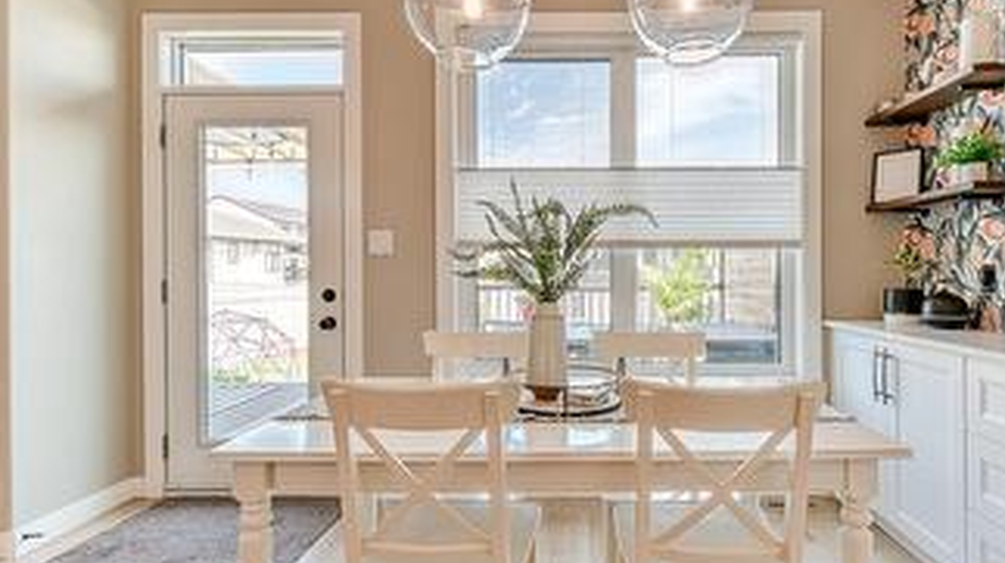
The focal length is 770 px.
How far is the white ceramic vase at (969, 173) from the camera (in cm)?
290.4
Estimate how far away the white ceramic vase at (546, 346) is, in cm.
215.8
